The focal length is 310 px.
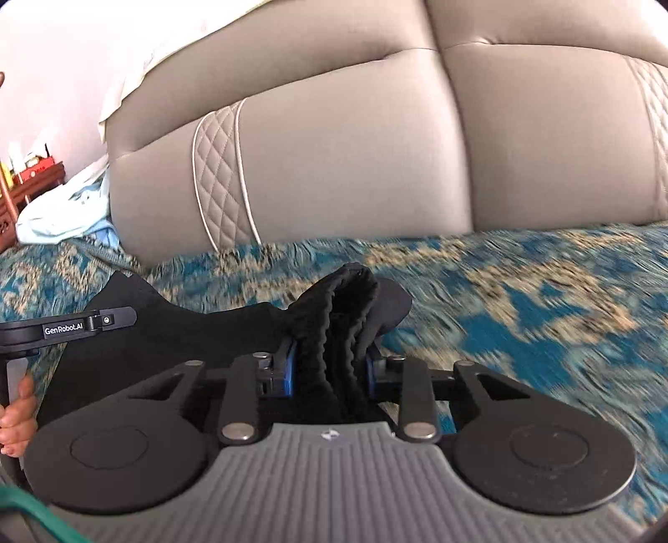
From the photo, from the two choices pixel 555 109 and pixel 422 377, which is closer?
pixel 422 377

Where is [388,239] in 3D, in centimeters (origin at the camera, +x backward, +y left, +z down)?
(-38.0, -7.2, -3.1)

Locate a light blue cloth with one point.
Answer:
[63,213]

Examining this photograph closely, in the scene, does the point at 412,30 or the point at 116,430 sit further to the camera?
the point at 412,30

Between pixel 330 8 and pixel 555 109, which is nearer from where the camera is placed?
pixel 555 109

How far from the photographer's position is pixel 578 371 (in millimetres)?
131

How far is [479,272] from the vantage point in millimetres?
249

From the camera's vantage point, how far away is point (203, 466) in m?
0.04

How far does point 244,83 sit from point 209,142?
0.354ft

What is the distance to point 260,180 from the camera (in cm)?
39.6

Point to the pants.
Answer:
(342, 301)

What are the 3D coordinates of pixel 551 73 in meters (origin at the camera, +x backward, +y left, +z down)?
(-0.262, -0.280, -0.241)

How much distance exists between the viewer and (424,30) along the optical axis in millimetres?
331

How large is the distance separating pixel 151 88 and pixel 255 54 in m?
0.23

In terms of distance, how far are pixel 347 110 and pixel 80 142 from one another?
1.21m

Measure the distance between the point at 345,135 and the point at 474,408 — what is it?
354mm

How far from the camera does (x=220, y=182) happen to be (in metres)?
0.41

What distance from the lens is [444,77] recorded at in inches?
13.14

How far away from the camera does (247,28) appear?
0.36m
